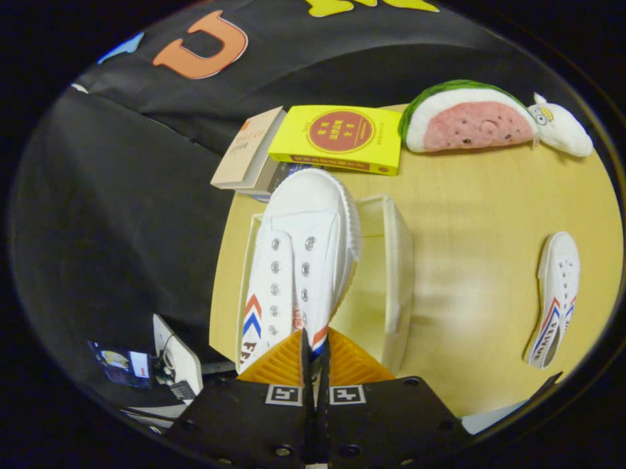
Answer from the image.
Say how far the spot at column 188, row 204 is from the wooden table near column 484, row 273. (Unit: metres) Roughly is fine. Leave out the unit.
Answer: 0.99
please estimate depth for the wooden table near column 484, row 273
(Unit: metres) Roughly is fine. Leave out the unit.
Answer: 0.23
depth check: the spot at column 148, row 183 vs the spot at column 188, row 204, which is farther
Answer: spot at column 188, row 204
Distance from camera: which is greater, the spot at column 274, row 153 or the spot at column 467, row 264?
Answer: spot at column 274, row 153
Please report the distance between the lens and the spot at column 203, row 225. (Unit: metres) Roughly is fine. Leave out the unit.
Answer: 0.85
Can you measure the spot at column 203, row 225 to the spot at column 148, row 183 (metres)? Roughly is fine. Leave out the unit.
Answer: 0.34
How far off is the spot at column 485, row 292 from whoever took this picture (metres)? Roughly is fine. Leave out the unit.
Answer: 0.22
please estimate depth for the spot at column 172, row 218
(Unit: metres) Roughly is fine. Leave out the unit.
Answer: 0.73
